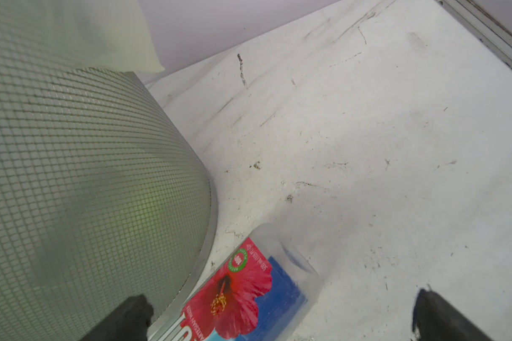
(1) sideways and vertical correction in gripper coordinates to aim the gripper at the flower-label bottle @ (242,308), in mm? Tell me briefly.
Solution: It's 25 millimetres to the left and 80 millimetres down.
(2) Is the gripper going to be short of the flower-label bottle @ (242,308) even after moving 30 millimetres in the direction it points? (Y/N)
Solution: Y
